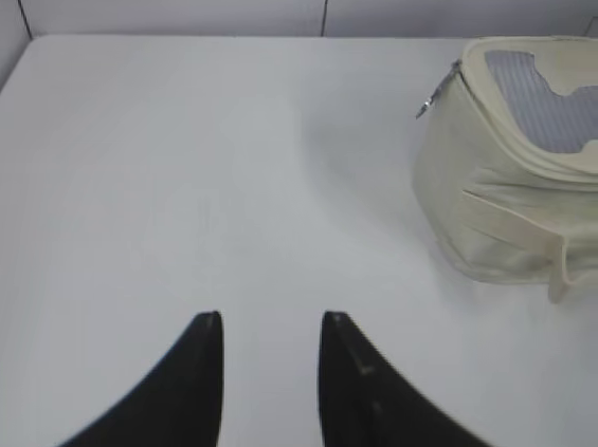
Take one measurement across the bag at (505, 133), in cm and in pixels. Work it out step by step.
Physical size ≈ 19.6 cm
Edge pixels: (505, 38), (505, 282)
Apparent size = 282 − 38 = 244 px
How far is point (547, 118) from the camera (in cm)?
36.2
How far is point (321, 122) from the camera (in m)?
0.57
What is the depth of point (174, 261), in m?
0.44
